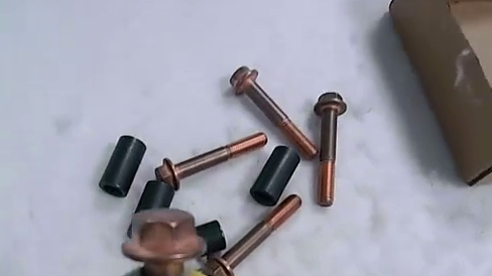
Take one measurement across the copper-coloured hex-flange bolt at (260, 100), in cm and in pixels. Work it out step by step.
Actual size ≈ 6.8 cm
Endpoints: (236, 69), (305, 157)
Apparent size = √((305 - 236)² + (157 - 69)²) = 112 px
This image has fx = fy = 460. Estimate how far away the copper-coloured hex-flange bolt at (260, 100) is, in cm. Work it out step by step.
Distance = focal length × actual size / apparent size = 460 × 6.8 / 112 = 27.9 cm
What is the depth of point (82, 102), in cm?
27.8
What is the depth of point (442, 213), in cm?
26.6
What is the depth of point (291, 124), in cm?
27.2
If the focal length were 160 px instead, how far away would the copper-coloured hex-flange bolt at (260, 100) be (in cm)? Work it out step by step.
Distance = focal length × actual size / apparent size = 160 × 6.8 / 112 = 9.7 cm
